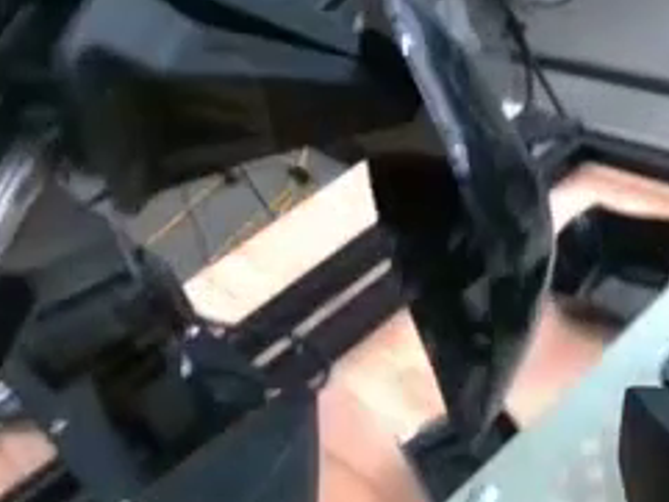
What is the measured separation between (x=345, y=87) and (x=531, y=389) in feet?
1.137

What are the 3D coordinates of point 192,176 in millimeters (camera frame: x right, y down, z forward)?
(-36, -19, 237)

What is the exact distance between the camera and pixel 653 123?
2268 mm

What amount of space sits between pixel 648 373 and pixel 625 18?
274.9 cm

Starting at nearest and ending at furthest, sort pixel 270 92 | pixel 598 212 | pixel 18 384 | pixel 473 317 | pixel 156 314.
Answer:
pixel 473 317, pixel 270 92, pixel 156 314, pixel 598 212, pixel 18 384

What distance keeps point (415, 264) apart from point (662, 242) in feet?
1.211

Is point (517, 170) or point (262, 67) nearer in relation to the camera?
point (517, 170)

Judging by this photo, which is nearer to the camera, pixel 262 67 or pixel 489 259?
pixel 489 259

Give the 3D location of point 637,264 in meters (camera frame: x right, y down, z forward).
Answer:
(0.190, 0.009, 0.551)

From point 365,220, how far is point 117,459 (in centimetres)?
26.6

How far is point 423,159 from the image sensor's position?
0.213 m

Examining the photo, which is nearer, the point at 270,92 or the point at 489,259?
the point at 489,259

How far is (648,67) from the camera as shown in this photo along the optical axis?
8.231ft

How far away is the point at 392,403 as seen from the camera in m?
0.539

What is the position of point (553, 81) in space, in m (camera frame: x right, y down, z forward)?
(0.651, -0.500, 2.627)

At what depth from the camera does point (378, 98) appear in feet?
0.696

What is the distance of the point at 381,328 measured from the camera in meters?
0.600

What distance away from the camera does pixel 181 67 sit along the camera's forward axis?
0.676 feet

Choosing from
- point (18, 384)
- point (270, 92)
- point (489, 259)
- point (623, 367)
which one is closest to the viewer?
point (489, 259)

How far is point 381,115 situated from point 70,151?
7.2 centimetres

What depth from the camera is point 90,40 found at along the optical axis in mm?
197

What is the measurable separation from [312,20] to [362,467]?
34.1cm

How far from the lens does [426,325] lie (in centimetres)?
21.5
